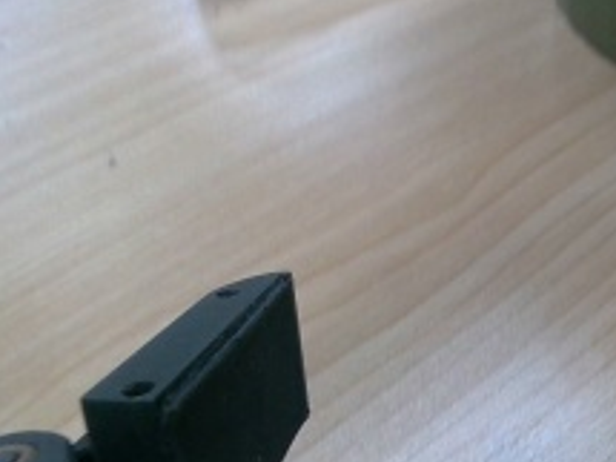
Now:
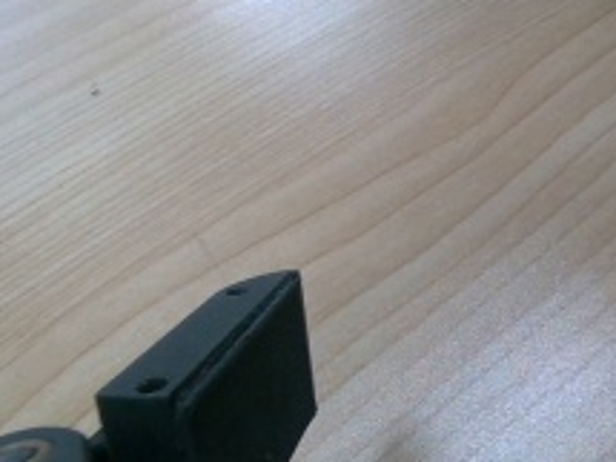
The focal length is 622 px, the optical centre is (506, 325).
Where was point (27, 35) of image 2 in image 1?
[51, 107]
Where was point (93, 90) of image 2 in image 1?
[110, 160]
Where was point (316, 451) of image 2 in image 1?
out of view
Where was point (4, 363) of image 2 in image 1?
[20, 407]
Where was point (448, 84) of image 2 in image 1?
[428, 169]
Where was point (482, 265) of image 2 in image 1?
[452, 331]
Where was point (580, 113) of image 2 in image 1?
[542, 199]
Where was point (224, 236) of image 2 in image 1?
hidden
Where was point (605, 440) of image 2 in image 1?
out of view
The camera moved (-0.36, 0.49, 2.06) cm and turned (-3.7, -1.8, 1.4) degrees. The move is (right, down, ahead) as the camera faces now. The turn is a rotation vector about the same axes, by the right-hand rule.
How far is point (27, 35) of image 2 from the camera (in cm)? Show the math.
In image 1: (51, 107)
Lens distortion: too large to triangulate
Depth ≈ 19.0 cm
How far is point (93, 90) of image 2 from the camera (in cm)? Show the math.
In image 1: (110, 160)
Lens distortion: small
With the camera's turn undone = (110, 160) rotated by (3.7, 1.8, -1.4) degrees = (125, 129)
Disparity in y = 129 − 90 = 39 px
Pixels from centre = 129 − 325 = -196 px
Depth = (focal length × move down − pixels from centre × move ahead) / disparity = (622 × 0.49 − (-196) × 2.06) / 39 = (304.78 − (-403.76)) / 39 = 708.54 / 39 = 18.2 cm
